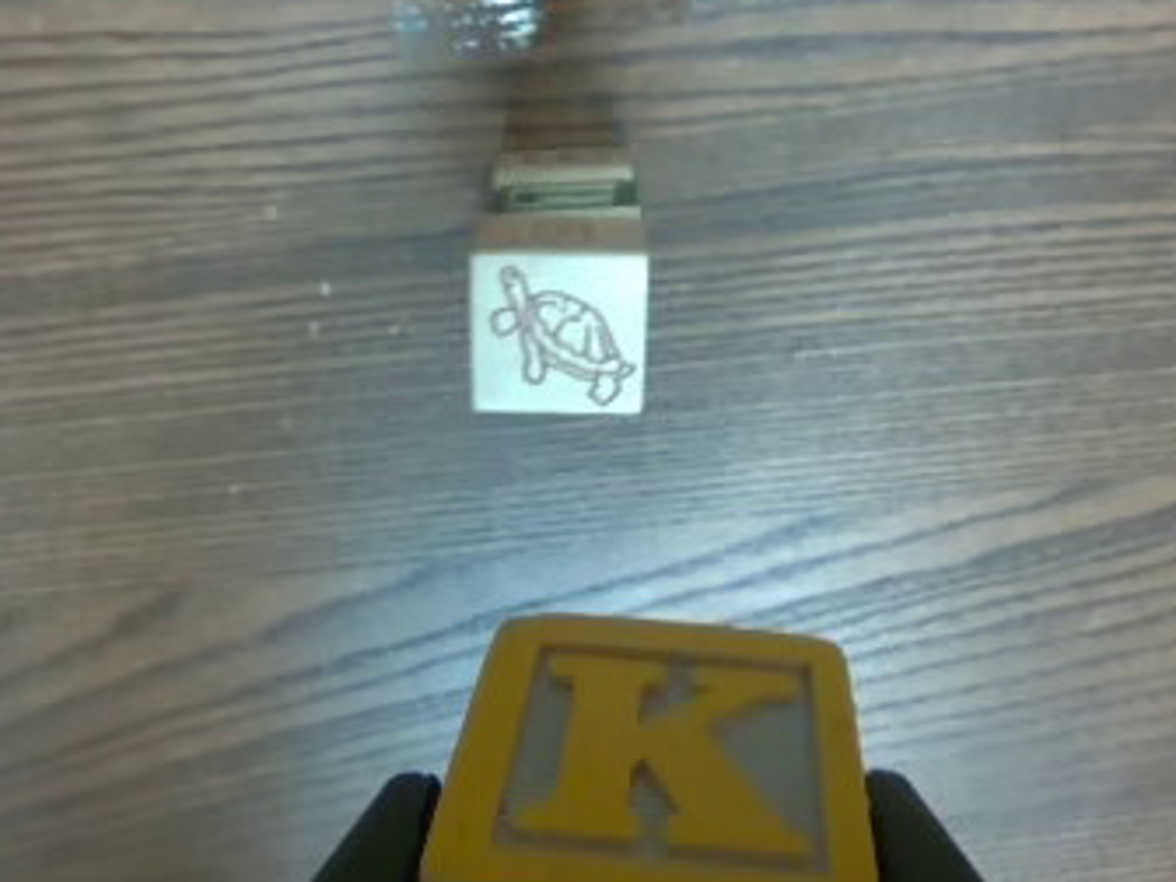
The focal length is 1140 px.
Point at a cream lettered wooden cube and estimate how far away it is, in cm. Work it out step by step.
Pixel: (649, 880)
Opposite edges: (428, 841), (869, 841)
Size in pixels = 869 - 428 = 441 px
Real size ≈ 3.0 cm
Distance = focal length × real size / size in pixels = 1140 × 3.0 / 441 = 7.8 cm
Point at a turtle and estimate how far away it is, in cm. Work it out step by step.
Pixel: (561, 330)
Opposite edges: (494, 312), (627, 375)
Size in pixels = √((627 - 494)² + (375 - 312)²) = 147 px
Real size ≈ 2.5 cm
Distance = focal length × real size / size in pixels = 1140 × 2.5 / 147 = 19.4 cm
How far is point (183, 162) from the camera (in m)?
0.271
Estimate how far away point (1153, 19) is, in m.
0.263
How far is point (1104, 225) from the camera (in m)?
0.282
